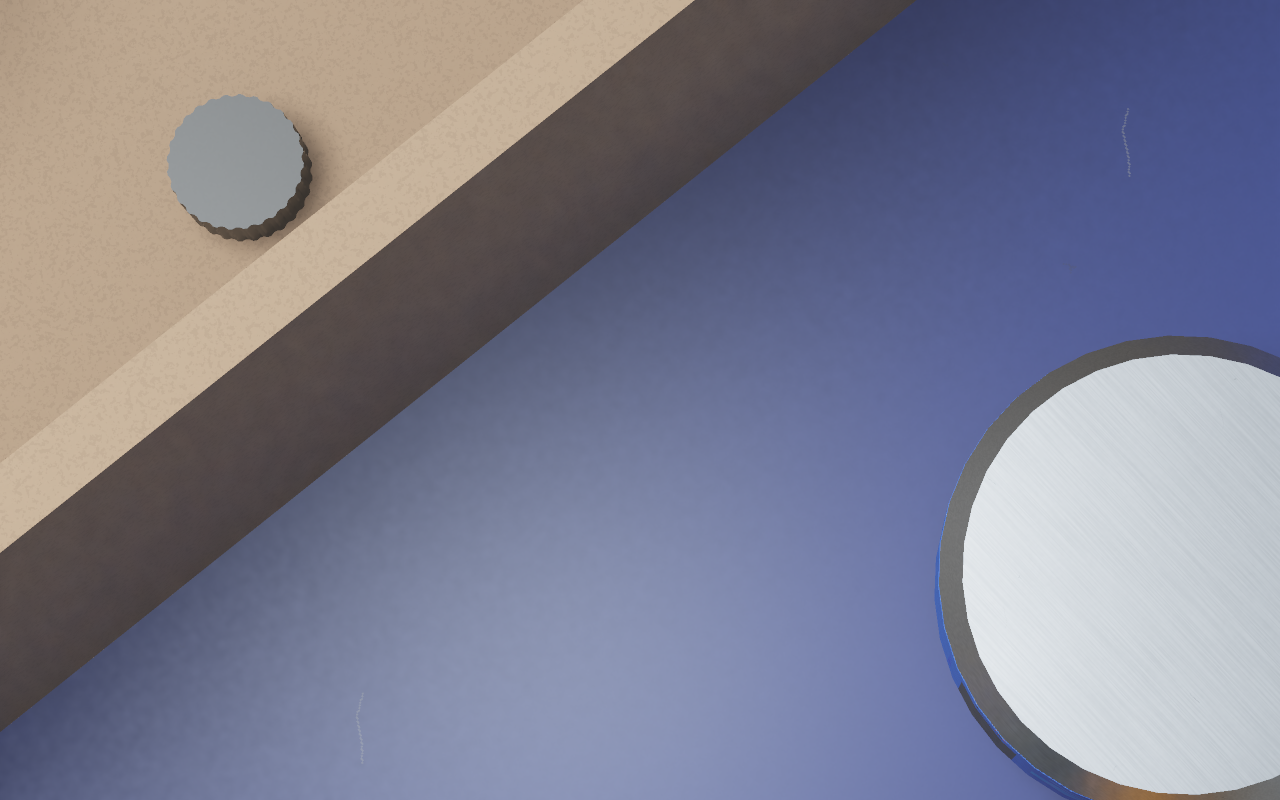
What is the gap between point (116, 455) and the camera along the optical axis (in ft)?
1.907

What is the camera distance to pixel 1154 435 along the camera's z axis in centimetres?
65.9

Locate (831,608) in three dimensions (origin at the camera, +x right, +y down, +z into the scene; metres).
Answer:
(0.035, 0.038, 0.692)

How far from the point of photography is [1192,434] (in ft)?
2.161

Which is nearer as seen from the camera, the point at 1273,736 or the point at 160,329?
the point at 1273,736

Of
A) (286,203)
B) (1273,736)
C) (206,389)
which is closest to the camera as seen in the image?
(206,389)

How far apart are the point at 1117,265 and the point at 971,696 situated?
0.091 meters

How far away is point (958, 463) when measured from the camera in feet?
2.280

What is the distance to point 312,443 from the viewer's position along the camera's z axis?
0.671m

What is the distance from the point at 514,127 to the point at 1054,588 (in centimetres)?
13.8

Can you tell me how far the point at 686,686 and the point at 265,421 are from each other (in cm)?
10.6

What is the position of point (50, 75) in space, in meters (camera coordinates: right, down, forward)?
(-0.111, -0.061, 0.711)

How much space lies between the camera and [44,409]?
702 mm

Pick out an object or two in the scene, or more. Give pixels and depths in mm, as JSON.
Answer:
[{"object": "cap", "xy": [239, 167], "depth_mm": 695}]

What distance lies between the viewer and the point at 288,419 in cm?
64.1

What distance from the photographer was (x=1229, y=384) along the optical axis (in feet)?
2.164

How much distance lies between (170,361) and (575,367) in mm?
133

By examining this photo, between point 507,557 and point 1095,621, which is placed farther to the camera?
point 507,557
